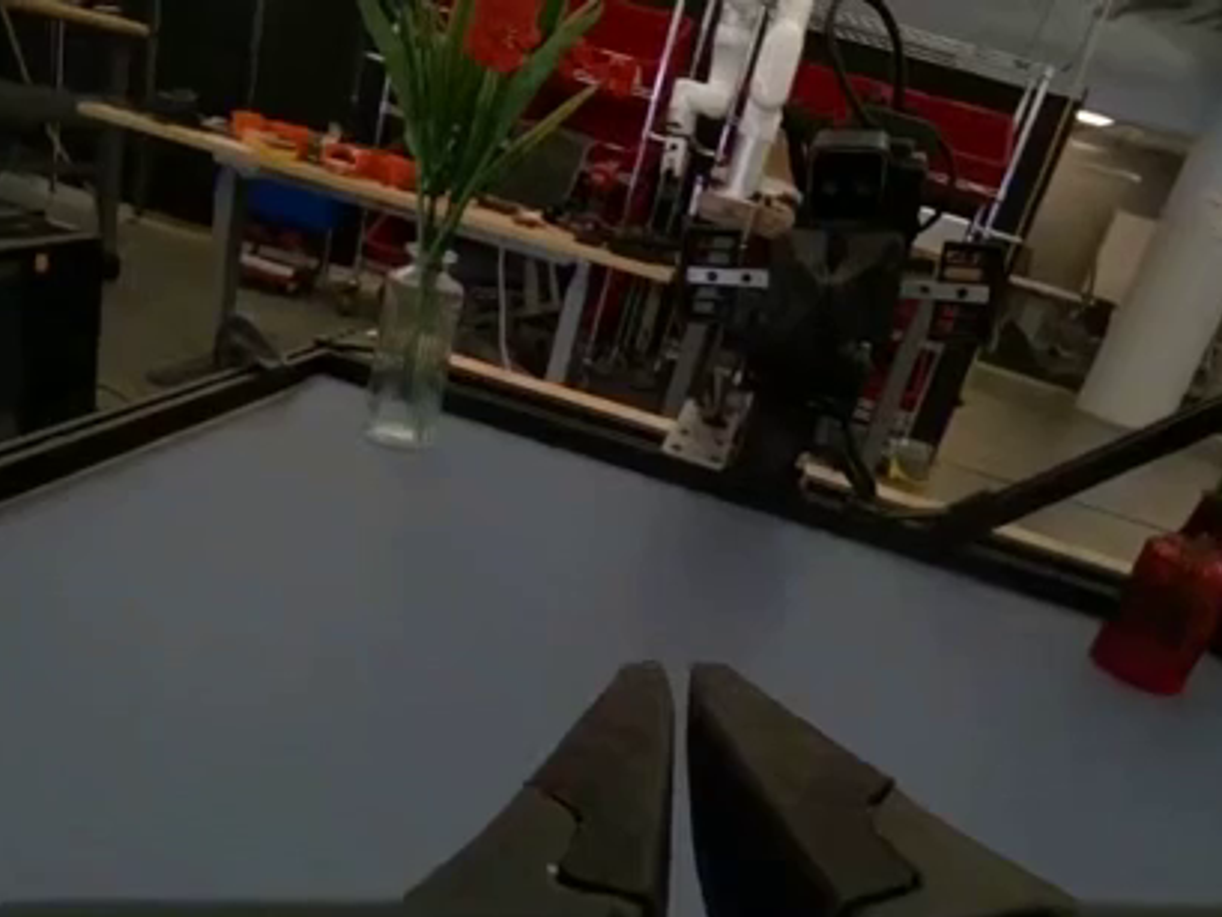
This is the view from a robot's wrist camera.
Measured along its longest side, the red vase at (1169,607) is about 10.7 cm.
